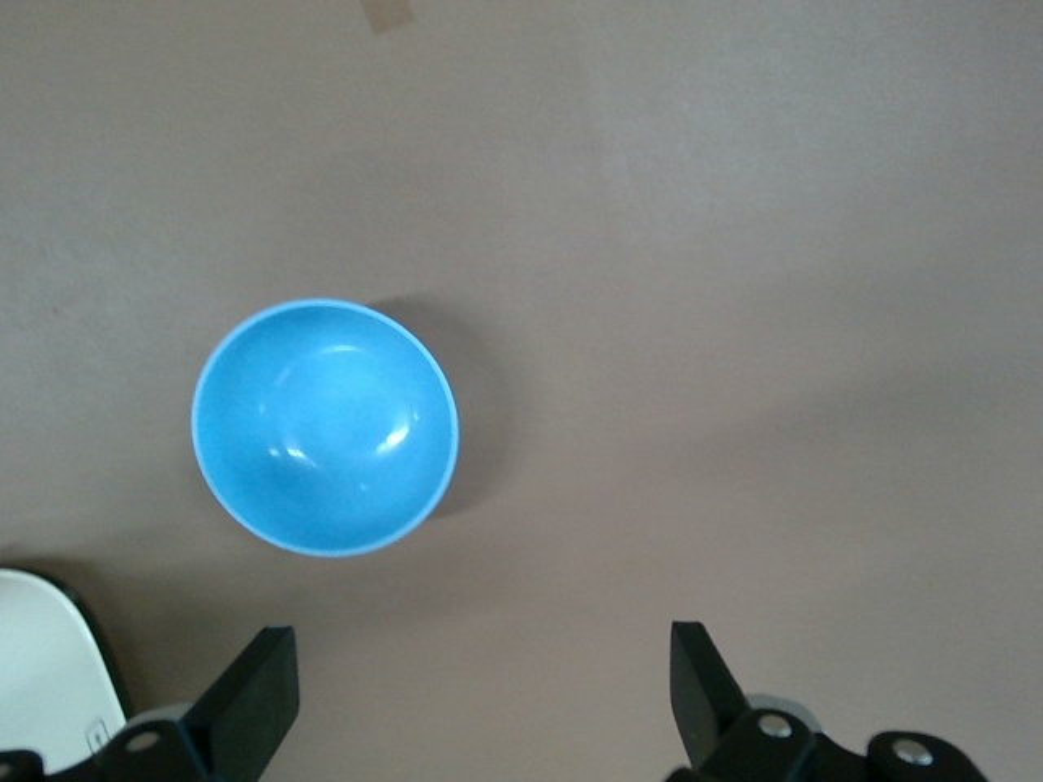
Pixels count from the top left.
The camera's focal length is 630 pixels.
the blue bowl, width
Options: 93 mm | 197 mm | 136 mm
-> 136 mm
